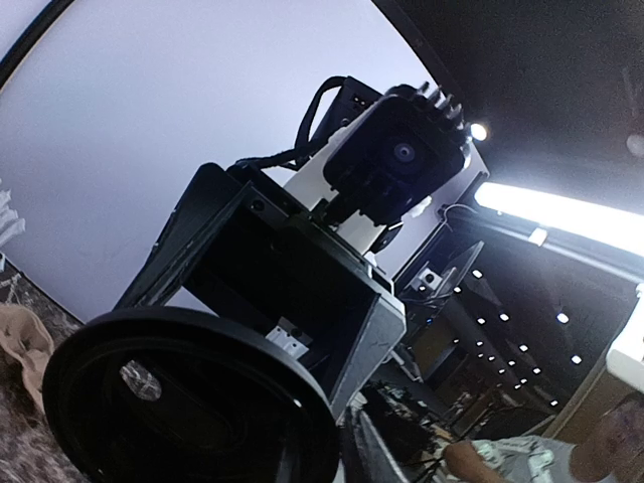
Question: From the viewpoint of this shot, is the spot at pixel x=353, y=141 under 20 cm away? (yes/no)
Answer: Yes

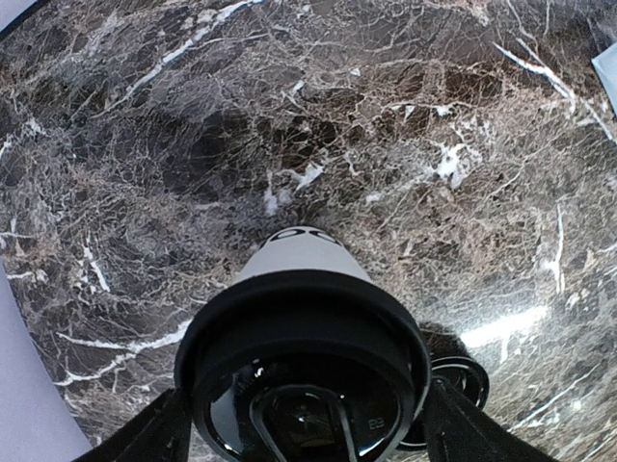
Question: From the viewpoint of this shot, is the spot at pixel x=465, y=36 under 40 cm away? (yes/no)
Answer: Yes

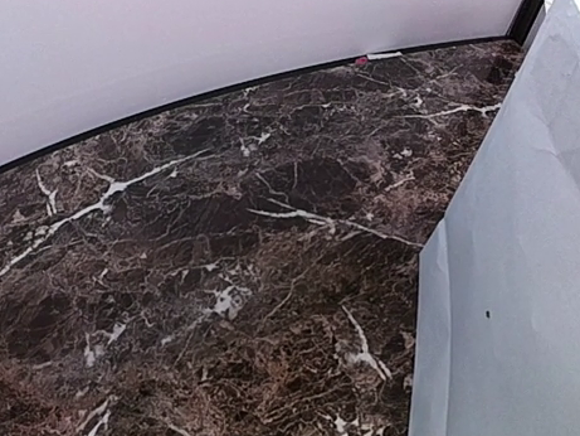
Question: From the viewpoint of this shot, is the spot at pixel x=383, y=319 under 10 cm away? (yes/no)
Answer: No

